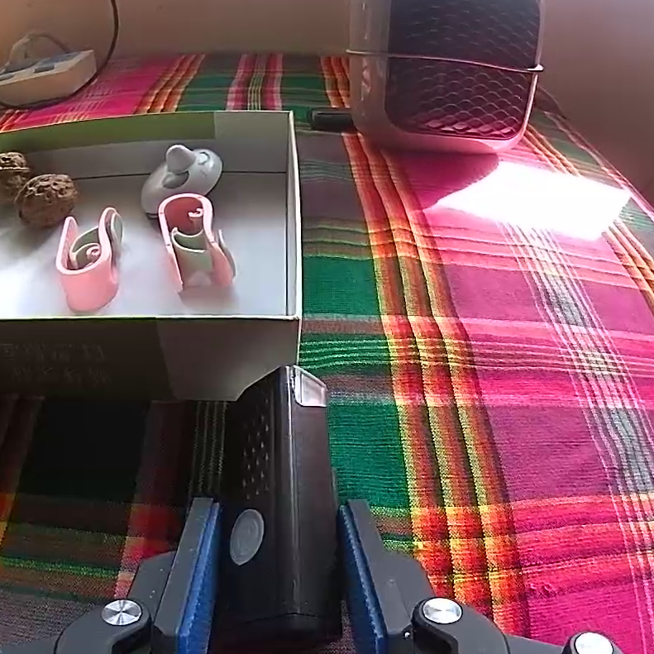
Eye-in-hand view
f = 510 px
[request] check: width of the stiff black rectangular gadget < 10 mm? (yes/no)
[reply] no
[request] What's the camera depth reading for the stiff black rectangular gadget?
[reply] approximately 106 mm
